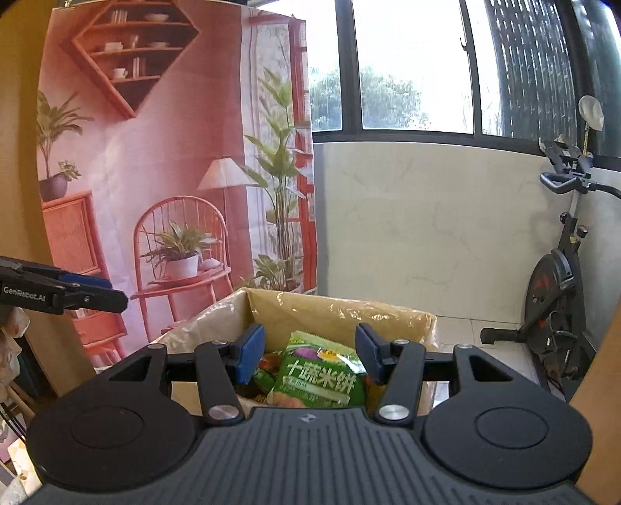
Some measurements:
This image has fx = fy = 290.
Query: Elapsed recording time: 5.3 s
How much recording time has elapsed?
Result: 5.3 seconds
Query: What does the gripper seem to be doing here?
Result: It seems to be reaching toward an open box to pick up a packaged item.
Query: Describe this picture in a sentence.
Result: A black and blue gripper faces an open box of packaged goods in a room with a printed backdrop, windows and an exercise bike.
Query: From the camera's point of view, is the spot at [425, 142] or the spot at [191, 225] farther away?
Result: It's the spot at [425, 142].
Query: Can you tell how far the pink printed backdrop at [155, 155] is from the camera?
Result: That's 92.4 cm.
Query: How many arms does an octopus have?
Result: An octopus has eight arms.
Query: Which is farther away in this picture, the spot at [181, 33] or the spot at [409, 83]?
Result: My answer is the spot at [409, 83].
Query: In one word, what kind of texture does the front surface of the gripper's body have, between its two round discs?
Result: Ridged
